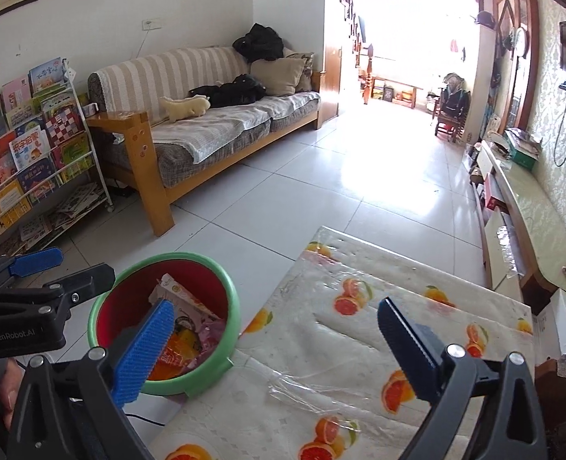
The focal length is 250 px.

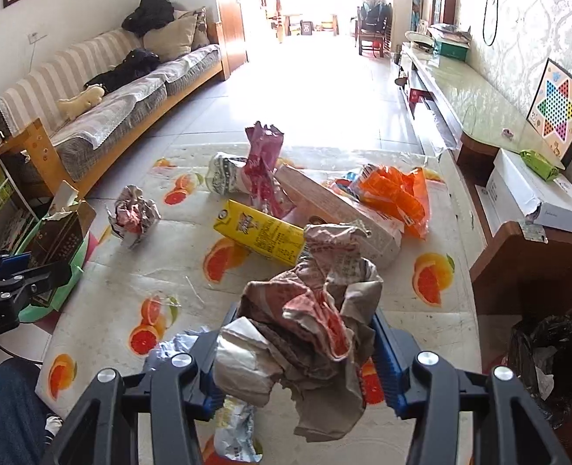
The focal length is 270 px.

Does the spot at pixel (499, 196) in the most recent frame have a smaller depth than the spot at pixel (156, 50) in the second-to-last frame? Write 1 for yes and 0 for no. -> 1
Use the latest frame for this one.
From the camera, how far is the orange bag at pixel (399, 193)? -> ~29.4cm
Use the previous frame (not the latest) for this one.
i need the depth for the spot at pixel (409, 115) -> ~331.5cm
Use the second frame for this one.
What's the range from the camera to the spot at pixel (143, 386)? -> ~6.6cm
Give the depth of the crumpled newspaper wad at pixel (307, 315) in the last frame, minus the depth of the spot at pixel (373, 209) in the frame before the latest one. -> -125.9cm
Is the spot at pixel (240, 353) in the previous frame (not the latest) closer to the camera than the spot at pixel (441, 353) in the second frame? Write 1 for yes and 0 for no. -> 0
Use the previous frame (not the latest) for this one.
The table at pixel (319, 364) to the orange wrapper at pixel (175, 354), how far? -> ~22.4cm
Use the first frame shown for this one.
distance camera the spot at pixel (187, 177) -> ~110.9cm
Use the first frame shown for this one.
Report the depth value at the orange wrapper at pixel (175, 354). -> ~33.7cm
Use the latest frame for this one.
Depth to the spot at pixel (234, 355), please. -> ~7.7cm
